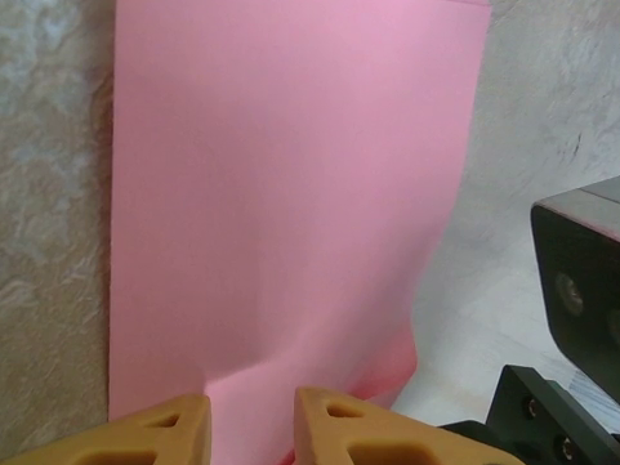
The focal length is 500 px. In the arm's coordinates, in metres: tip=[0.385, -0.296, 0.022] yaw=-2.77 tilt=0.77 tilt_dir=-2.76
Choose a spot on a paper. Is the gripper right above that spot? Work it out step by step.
Paper: pixel (286, 178)
Spot straight below the gripper: (229, 396)
Error right in the picture ≈ 0.012 m
Error up in the picture ≈ 0.042 m
Picture right, in the arm's axes = (cos(yaw), sin(yaw)) = (cos(-2.77), sin(-2.77)) = (-0.932, -0.363)
Picture up, in the arm's axes = (-sin(yaw), cos(yaw)) = (0.363, -0.932)
Move = error right × picture right + error up × picture up = 0.012 × (-0.932, -0.363) + 0.042 × (0.363, -0.932) = (0.004, -0.044) m
New position = tip + move = (0.385, -0.296) + (0.004, -0.044) = (0.389, -0.340) m
Distance to move = √(0.004² + (-0.044)²) = 0.044 m
Lined up (within 0.02 m)? 0.044 ≥ 0.02, so no
